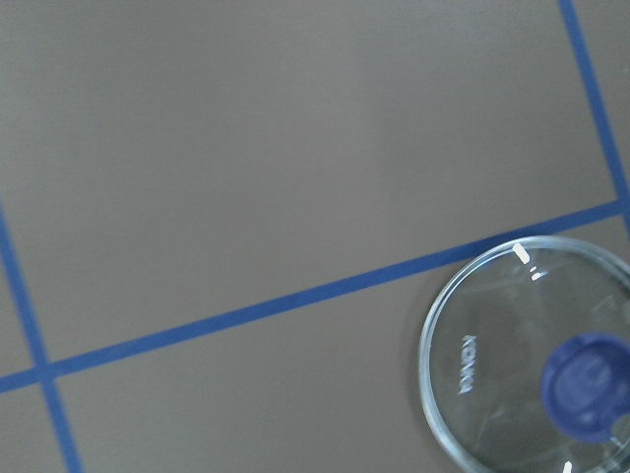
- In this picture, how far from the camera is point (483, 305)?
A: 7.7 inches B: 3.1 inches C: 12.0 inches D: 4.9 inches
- C
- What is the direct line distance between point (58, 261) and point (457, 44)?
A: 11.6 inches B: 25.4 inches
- A
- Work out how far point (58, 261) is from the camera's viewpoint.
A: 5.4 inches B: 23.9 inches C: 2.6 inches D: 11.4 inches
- D
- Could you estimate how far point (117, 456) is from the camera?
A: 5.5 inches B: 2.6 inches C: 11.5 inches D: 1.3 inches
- C
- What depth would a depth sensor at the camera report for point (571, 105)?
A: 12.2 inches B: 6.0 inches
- A
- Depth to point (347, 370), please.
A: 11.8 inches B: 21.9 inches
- A
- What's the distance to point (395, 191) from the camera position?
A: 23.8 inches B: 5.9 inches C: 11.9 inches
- C
